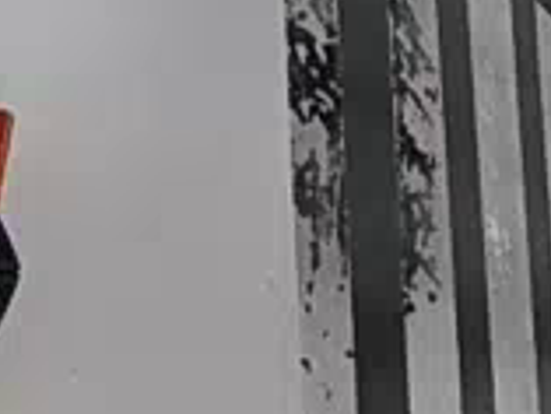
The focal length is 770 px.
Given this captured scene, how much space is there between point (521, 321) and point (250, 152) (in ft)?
9.79

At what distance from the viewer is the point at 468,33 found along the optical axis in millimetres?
3174

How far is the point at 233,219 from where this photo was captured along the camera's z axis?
52.2cm

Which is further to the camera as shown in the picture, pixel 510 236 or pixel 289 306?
pixel 510 236

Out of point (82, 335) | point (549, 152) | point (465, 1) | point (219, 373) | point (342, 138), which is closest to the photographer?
point (82, 335)

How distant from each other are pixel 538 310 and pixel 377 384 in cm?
159.7

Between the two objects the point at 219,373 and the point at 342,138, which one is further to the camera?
the point at 342,138

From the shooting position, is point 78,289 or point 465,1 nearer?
point 78,289

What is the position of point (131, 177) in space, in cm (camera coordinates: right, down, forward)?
(-8.5, -1.7, 44.9)

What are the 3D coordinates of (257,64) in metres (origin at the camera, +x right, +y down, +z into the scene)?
(-0.014, -0.104, 0.572)

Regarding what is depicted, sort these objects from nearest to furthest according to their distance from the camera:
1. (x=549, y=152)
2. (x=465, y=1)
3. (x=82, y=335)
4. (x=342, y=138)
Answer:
(x=82, y=335) → (x=342, y=138) → (x=465, y=1) → (x=549, y=152)

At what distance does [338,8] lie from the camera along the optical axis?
2298 mm

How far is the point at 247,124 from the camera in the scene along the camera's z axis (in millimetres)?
550

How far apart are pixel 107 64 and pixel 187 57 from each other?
0.07m

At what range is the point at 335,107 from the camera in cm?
219.9

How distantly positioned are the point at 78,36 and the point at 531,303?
329.3cm

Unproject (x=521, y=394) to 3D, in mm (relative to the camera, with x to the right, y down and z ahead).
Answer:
(1026, 789, 3181)

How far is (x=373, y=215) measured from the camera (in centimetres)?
230.2

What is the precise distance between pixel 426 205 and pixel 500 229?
2.321ft

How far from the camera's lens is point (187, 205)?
1.594 feet

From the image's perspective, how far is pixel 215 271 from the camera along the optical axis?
49.8 centimetres

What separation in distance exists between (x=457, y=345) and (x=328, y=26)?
1.23 meters

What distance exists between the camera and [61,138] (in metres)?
0.41
